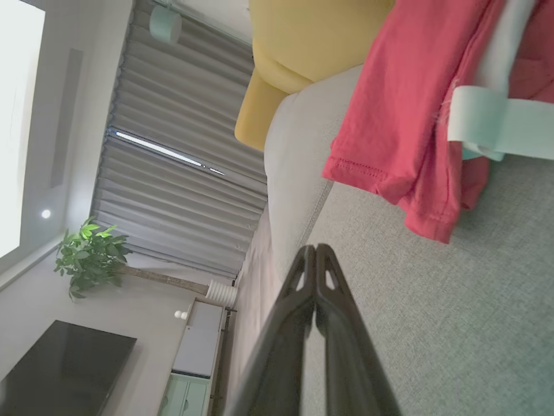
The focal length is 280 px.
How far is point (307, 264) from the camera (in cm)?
9.1
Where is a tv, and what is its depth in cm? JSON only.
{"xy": [59, 382], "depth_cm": 206.9}
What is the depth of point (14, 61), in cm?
209.5
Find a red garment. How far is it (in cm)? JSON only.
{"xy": [395, 159], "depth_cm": 18.7}
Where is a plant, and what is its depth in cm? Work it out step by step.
Location: (93, 252)
Opposite edges: (55, 268), (124, 245)
Size in pixels = √((124 - 55)² + (268 - 245)²) = 73 px
True size ≈ 71.2 cm
Distance from the camera = focal length × true size / size in pixels = 280 × 71.2 / 73 = 273.1 cm
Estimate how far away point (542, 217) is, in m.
0.127
